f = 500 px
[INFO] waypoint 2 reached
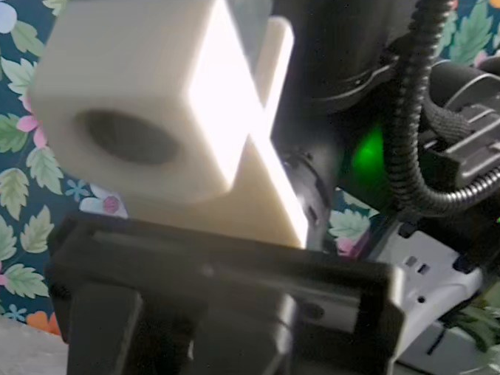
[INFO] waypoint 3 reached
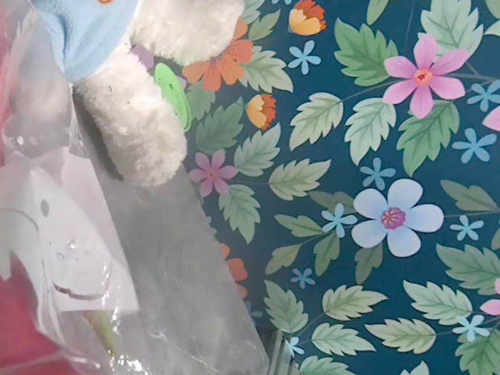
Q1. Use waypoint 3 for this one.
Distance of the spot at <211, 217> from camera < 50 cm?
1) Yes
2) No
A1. 2

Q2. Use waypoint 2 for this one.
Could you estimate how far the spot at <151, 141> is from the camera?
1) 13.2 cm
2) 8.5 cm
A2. 2

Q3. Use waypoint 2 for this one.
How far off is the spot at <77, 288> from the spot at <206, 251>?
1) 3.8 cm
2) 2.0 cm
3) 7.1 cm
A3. 1

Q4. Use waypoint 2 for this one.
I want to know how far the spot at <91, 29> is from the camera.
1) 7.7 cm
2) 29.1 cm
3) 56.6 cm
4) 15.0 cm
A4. 1

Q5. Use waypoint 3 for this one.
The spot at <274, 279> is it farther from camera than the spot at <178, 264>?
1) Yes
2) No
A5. 1

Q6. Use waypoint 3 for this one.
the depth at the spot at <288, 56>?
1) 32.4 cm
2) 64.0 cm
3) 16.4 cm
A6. 2

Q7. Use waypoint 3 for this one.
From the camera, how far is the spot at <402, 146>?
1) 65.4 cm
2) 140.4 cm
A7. 1

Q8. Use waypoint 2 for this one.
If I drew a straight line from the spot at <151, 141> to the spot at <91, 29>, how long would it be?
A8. 2.0 cm.

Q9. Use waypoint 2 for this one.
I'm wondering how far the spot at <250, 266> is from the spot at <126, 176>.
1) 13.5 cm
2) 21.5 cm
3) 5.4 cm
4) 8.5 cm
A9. 3

